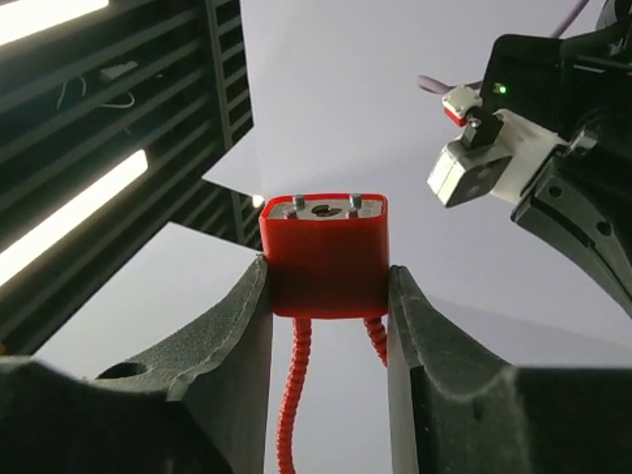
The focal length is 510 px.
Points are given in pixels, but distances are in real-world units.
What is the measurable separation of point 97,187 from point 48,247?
42.5 centimetres

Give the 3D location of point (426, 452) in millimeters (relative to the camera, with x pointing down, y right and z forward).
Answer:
(30, 15, 71)

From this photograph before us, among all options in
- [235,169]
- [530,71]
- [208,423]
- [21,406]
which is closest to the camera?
[21,406]

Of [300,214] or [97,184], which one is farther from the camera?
[97,184]

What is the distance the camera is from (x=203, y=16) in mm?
3263

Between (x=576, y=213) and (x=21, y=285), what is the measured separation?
10.806ft

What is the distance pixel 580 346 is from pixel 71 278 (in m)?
3.066

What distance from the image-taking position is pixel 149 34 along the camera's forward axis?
2925mm

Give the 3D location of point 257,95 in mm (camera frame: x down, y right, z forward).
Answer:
(-266, -108, 964)

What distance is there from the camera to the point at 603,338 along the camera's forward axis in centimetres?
98.6

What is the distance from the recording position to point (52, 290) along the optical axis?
309.6 cm

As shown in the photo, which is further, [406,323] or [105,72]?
[105,72]

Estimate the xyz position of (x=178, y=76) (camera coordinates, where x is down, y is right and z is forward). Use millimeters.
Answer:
(-1035, -882, 3322)

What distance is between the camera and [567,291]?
954mm

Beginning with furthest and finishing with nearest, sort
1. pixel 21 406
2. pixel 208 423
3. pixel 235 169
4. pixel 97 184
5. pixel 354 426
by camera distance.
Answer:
pixel 97 184 > pixel 235 169 > pixel 354 426 > pixel 208 423 > pixel 21 406

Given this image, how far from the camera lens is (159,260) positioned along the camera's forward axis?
1.147 meters

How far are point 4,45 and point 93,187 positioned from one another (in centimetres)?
92.6

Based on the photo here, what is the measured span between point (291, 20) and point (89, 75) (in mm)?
2376

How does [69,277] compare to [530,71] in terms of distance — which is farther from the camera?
[69,277]

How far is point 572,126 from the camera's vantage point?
32.4 cm

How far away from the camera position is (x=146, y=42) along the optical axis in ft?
9.829

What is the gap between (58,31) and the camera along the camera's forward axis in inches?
100.20

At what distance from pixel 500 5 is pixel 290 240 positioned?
717 mm
